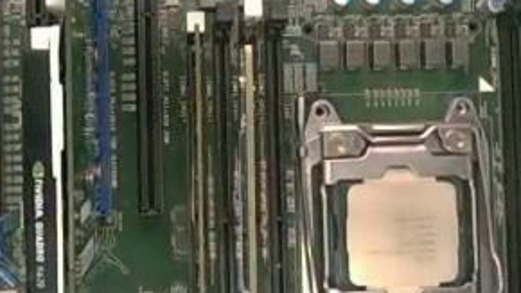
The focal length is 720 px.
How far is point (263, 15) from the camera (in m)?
0.273
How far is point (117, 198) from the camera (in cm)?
27.5
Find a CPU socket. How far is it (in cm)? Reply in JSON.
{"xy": [397, 245], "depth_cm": 27.1}
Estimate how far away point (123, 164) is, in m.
0.275
